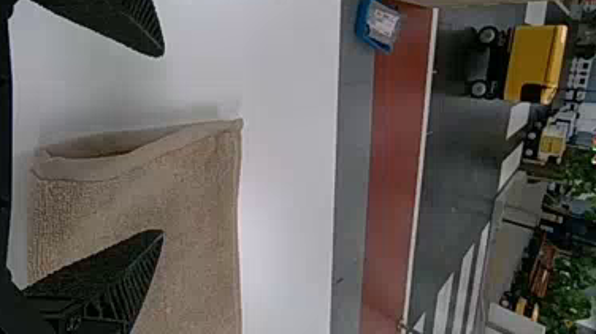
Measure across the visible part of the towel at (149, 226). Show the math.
True span ≈ 16.1 cm
Edges: (27, 226), (236, 226)
Span in pixels = 236 - 27 = 209 px
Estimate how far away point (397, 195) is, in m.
2.67
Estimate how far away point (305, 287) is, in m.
0.46
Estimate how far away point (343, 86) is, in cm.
184.9
